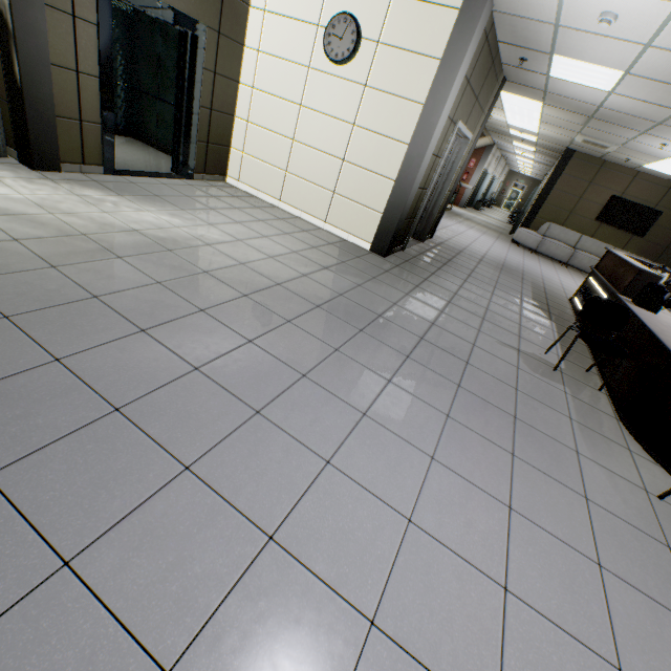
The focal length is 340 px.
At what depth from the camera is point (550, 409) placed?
3082mm

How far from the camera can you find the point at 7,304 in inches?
81.2

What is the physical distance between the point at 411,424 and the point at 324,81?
5284 mm

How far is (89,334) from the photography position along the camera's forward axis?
2.06 m

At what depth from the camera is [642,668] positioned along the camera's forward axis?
1454 mm

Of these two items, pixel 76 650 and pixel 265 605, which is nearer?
pixel 76 650

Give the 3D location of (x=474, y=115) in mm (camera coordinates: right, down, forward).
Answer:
(2509, -3966, 6059)

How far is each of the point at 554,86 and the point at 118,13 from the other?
785 centimetres

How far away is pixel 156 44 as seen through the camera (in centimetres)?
608

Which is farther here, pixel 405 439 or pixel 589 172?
pixel 589 172

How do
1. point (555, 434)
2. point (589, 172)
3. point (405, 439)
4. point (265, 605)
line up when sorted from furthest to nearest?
point (589, 172)
point (555, 434)
point (405, 439)
point (265, 605)

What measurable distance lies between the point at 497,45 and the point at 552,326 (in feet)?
14.5

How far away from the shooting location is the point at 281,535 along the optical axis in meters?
1.45

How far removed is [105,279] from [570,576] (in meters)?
3.53

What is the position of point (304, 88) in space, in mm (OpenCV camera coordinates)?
(-483, -3858, 5242)

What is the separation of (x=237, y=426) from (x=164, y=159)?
21.3 ft

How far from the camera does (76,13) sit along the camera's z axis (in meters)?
3.62

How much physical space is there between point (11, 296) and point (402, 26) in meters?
5.31

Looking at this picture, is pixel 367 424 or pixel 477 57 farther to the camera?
pixel 477 57

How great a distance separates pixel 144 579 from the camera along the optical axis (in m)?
1.18

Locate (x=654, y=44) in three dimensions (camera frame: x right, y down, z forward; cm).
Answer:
(349, -318, 366)

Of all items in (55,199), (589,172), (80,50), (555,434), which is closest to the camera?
(555,434)

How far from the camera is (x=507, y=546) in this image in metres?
1.75
